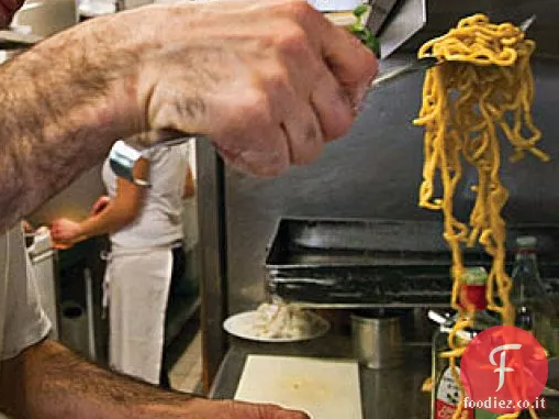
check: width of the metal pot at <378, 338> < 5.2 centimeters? No
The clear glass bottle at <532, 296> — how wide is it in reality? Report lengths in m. About 0.073 meters
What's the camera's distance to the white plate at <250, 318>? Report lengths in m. About 3.308 meters
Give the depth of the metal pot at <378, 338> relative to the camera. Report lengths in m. About 2.950 meters
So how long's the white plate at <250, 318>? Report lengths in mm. About 269 millimeters
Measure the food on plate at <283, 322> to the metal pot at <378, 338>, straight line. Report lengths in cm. About 30.3 centimeters
